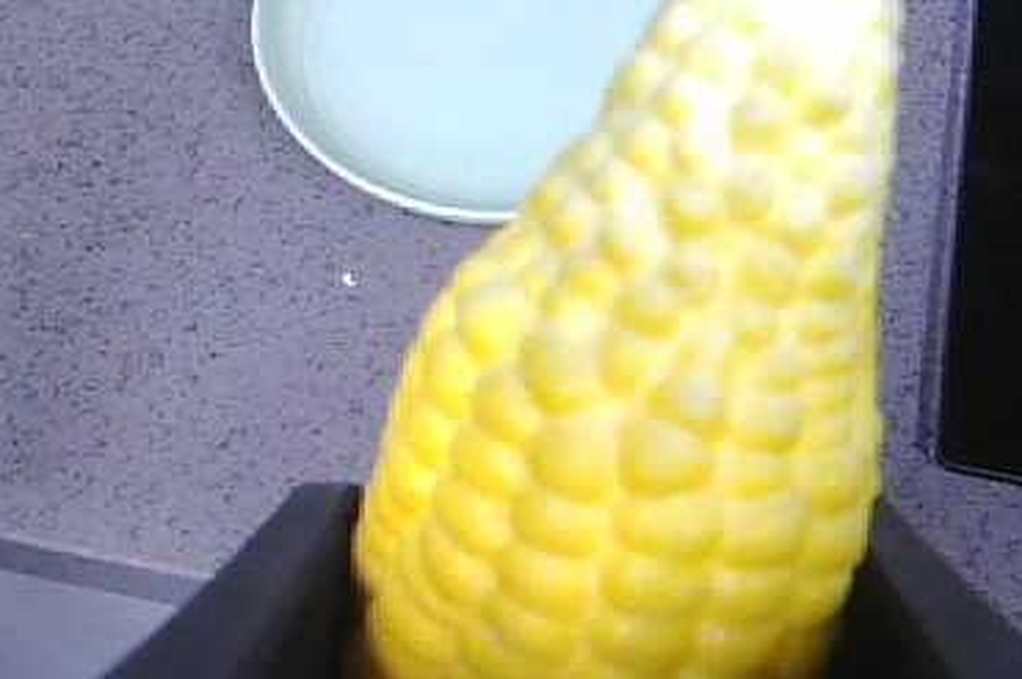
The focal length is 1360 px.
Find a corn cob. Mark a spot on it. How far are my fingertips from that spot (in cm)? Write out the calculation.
Where the fingertips would meet: at (591, 586), depth ≈ 12.0 cm
Corn cob: at (611, 534), depth ≈ 9.2 cm
Ahead = object depth - fingertip depth = 9.2 - 12.0 = -2.8 cm
Right of the fingertips ≈ 0.1 cm
Down from the fingertips ≈ -1.1 cm
Distance = √(ahead² + right² + down²) = √((-2.8)² + 0.1² + (-1.1)²) = 3.0 cm
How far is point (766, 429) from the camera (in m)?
0.094
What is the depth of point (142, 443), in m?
0.459
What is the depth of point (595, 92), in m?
0.523
